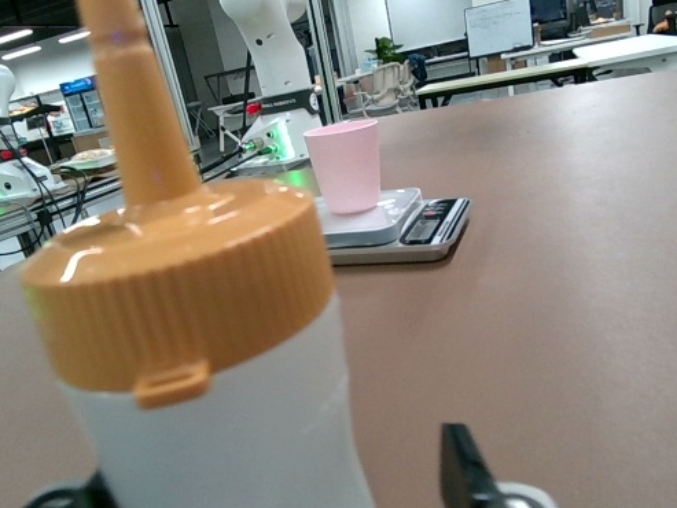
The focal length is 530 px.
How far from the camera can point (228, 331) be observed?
78mm

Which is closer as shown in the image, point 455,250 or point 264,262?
point 264,262

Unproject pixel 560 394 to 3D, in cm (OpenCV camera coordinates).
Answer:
(11.5, 7.2, 27.3)

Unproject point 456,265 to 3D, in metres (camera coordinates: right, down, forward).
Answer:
(0.102, 0.010, 0.459)

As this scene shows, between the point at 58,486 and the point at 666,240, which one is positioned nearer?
the point at 58,486

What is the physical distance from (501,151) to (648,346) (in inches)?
24.07

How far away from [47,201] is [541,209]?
4.560 ft

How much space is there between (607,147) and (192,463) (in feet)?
2.633

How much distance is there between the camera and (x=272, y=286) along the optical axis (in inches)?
3.24

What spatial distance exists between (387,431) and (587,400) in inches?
3.99

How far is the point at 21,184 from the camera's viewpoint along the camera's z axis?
1.521 m

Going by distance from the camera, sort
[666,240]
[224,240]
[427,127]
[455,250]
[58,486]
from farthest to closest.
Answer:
[427,127]
[455,250]
[666,240]
[58,486]
[224,240]

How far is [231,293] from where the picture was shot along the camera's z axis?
0.078 meters

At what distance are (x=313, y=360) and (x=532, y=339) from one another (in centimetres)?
26.7

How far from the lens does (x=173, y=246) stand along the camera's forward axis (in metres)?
0.077

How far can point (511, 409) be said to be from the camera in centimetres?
27.0

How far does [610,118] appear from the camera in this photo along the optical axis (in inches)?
37.24

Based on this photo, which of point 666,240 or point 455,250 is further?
point 455,250

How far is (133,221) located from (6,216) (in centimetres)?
154.7

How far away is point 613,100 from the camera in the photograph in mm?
1144

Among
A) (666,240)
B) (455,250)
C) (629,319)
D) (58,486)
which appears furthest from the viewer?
(455,250)

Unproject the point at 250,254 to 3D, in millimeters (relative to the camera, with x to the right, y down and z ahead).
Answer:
(-13, 0, 79)

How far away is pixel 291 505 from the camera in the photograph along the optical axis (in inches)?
3.63
